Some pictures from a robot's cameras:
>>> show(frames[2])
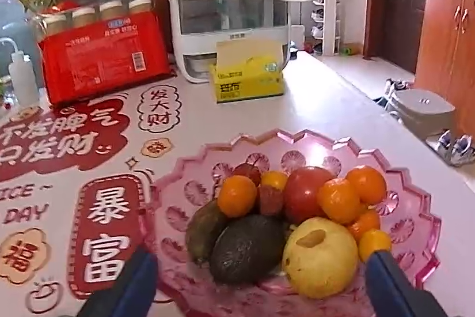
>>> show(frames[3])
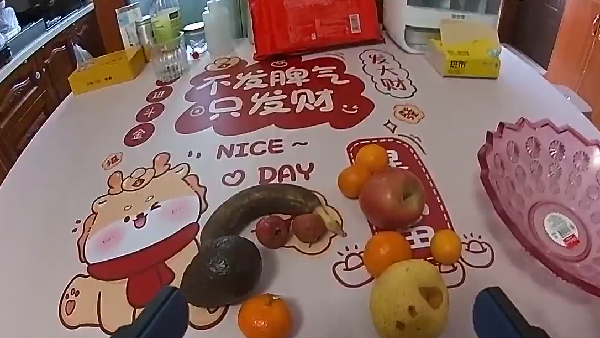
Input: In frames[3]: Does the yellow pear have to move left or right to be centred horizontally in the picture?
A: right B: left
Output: B
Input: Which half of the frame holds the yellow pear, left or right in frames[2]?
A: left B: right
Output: B
